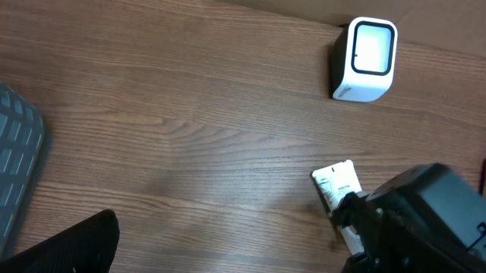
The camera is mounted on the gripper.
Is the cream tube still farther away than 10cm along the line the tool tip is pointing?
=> Yes
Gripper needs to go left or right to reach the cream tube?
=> Right
